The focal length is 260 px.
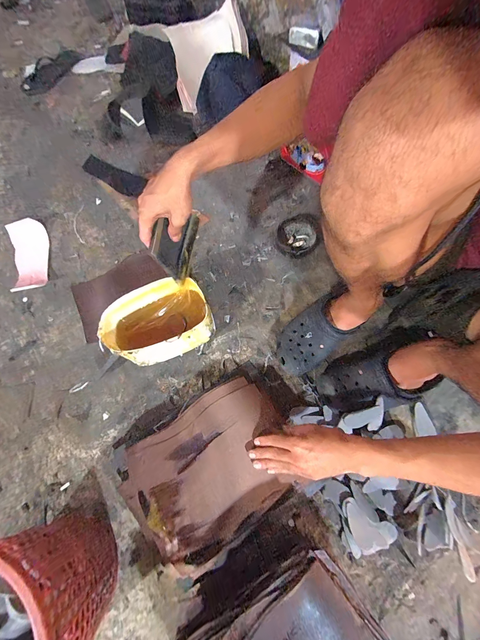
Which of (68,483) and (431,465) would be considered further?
(68,483)

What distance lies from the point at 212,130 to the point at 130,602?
779 millimetres

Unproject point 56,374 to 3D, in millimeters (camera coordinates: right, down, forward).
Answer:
(-417, 123, 591)

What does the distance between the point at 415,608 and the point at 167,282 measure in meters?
0.710

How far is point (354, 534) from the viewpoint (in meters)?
0.458

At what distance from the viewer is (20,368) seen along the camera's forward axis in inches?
23.54

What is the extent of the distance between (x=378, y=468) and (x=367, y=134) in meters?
0.397

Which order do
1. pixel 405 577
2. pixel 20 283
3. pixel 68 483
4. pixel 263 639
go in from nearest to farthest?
1. pixel 263 639
2. pixel 405 577
3. pixel 68 483
4. pixel 20 283

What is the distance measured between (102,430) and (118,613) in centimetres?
30.2

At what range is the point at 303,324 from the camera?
0.565m

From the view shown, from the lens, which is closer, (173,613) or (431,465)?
(431,465)

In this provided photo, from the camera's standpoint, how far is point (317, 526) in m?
0.475

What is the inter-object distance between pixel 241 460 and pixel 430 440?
29.3 centimetres

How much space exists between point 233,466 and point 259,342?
25.4cm

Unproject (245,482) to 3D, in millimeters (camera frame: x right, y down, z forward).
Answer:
(10, 284, 457)

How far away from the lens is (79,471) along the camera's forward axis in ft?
1.719

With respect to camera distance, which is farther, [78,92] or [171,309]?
[78,92]

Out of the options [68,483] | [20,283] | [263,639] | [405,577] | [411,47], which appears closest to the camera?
[411,47]

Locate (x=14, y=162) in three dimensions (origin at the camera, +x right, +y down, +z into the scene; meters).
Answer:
(-0.678, -0.474, 0.784)

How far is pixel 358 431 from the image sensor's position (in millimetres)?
490

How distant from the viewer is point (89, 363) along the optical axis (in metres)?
0.597

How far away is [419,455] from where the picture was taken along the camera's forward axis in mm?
344

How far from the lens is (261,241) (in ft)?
2.225
